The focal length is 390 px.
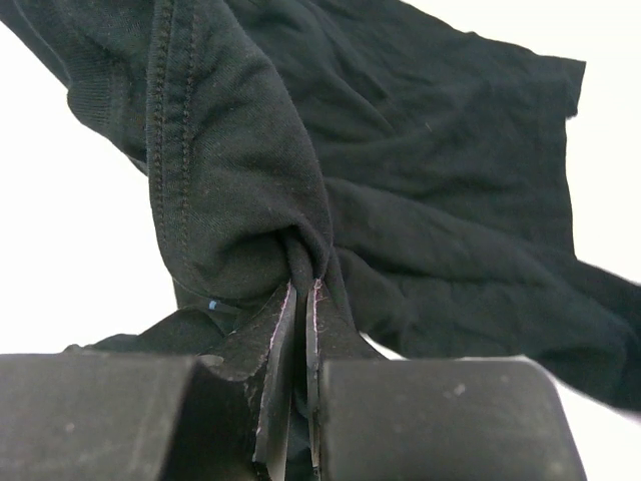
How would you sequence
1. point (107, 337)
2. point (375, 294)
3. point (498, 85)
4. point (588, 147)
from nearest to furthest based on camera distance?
point (375, 294) → point (107, 337) → point (498, 85) → point (588, 147)

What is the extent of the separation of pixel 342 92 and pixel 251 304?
0.615 ft

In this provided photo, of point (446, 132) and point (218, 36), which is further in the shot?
point (446, 132)

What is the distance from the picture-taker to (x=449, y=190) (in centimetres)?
27.2

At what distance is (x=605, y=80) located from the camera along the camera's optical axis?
1.067ft

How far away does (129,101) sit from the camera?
14.6 cm

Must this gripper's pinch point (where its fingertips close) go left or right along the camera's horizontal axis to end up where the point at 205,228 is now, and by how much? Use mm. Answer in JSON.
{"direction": "left", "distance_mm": 29}

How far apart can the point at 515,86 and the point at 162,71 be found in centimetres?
26.2

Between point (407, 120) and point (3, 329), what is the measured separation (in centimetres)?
30.6

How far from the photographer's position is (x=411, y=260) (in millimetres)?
249

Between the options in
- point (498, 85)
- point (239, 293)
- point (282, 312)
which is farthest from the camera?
point (498, 85)

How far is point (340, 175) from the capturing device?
26.6cm

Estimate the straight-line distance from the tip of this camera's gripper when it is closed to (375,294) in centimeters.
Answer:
9.6

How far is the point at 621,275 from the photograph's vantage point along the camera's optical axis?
0.282 metres

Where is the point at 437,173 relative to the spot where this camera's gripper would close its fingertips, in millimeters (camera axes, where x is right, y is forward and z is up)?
(86, 120, 66)

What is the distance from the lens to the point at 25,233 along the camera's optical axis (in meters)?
0.273

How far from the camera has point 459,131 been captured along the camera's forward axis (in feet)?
0.897

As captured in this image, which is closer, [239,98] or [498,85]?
[239,98]

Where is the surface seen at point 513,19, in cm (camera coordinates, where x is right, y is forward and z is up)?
(16.8, 33.8, 19.8)

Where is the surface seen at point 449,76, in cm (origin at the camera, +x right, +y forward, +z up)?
(9.4, 28.4, 12.4)

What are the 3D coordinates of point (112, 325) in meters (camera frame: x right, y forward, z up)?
(-0.139, 0.260, -0.053)

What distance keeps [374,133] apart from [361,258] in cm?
8.9

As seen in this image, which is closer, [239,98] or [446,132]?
[239,98]

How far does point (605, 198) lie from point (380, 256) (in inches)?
7.57

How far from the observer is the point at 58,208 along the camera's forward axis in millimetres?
279

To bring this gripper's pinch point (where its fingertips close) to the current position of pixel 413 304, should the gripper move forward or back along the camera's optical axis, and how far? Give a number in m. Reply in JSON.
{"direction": "forward", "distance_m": 0.096}

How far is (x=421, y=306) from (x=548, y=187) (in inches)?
5.17
